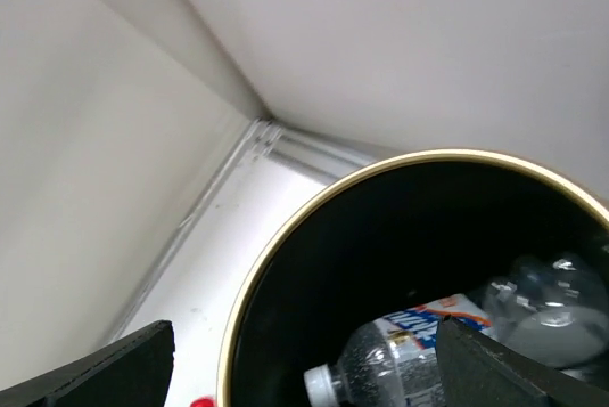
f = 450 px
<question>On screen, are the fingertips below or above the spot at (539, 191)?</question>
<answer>The fingertips appear below the spot at (539, 191) in the camera image.</answer>
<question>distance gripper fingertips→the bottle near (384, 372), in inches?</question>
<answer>Close to 6.4 inches.</answer>
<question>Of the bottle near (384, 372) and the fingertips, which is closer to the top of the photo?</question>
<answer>The fingertips are closer to the top edge than the bottle near (384, 372).</answer>
